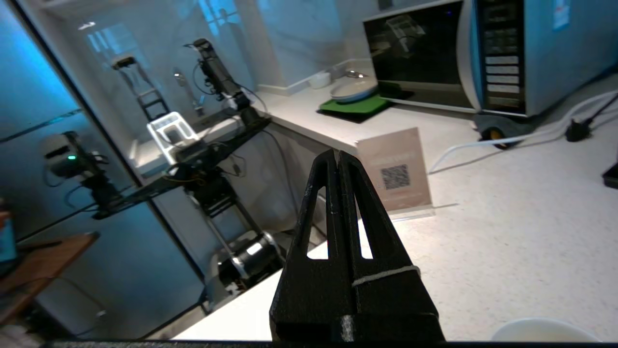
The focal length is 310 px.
Estimate the distance between the camera and pixel (124, 43).
Around 1.67 meters.
What's the depth to pixel (108, 207)?
Around 1.16 meters.
Which of pixel (275, 257) and pixel (110, 107) is the camera farther from?
Pixel (110, 107).
farther from camera: pixel (438, 234) than pixel (231, 231)? Return a boolean.
False
How far does pixel (275, 257) sit from pixel (231, 231)?
Around 0.51 meters.
Pixel (438, 234) and pixel (108, 207): distance?
Around 1.16 meters.
Tell me how far into the scene pixel (179, 282) sits, measured from the camera.
Around 1.71 meters.
